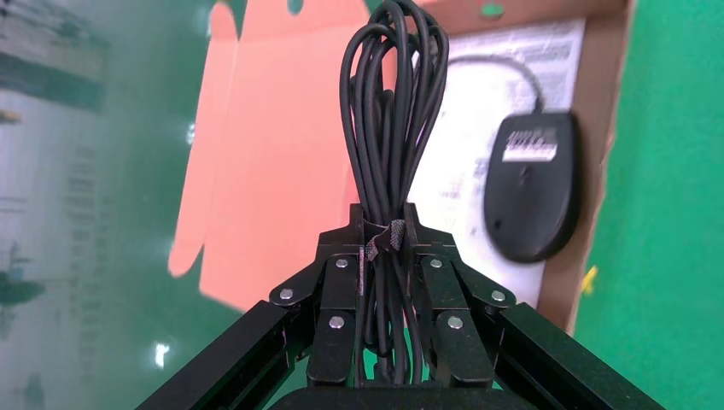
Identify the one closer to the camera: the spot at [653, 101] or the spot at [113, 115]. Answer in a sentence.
The spot at [653, 101] is nearer the lens.
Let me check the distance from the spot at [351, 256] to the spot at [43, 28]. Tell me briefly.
Approximately 0.958 metres.
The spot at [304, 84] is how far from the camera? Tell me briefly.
0.321 metres or so.
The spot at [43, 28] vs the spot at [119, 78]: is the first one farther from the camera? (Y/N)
Y
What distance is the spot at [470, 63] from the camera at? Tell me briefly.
Maybe 0.283 metres.
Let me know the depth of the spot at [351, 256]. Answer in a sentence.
Its depth is about 0.126 metres.
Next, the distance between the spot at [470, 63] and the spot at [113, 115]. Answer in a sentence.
It comes to 0.610 metres.
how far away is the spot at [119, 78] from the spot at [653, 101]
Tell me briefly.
Close to 0.726 metres.
